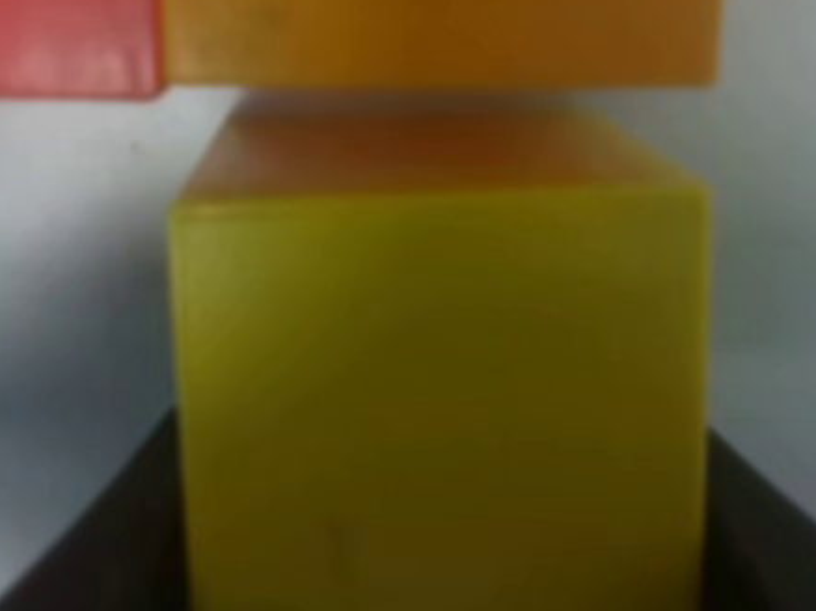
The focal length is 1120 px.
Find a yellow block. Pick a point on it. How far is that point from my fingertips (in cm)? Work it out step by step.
Where the fingertips would meet: at (408, 464), depth ≈ 12.0 cm
Yellow block: at (440, 313), depth ≈ 8.2 cm
Ahead = object depth − fingertip depth = 8.2 − 12.0 = -3.8 cm
Right of the fingertips ≈ 0.1 cm
Down from the fingertips ≈ -2.1 cm
Straight-line distance = √(ahead² + right² + down²) = √((-3.8)² + 0.1² + (-2.1)²) = 4.3 cm
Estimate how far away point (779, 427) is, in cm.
12.2
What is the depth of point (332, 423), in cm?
8.3
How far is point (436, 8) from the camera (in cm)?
8.3
